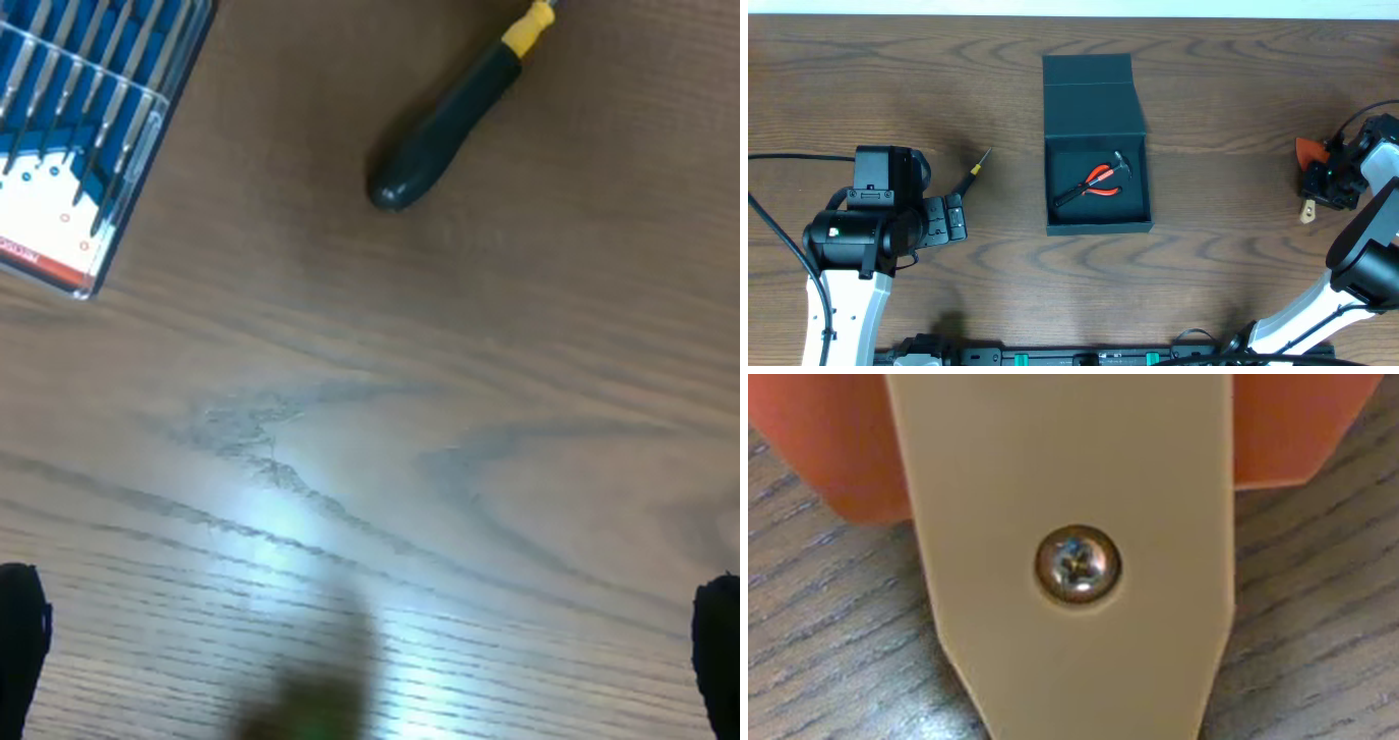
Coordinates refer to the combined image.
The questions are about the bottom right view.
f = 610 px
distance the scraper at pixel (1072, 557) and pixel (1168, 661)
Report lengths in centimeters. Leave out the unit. 1.6
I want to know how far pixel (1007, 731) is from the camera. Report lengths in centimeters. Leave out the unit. 7.1
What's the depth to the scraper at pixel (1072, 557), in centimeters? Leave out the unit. 6.2
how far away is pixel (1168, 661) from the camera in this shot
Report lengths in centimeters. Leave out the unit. 6.6
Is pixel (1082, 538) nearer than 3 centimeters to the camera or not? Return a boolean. False
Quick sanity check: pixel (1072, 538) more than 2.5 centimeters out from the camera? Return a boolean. True
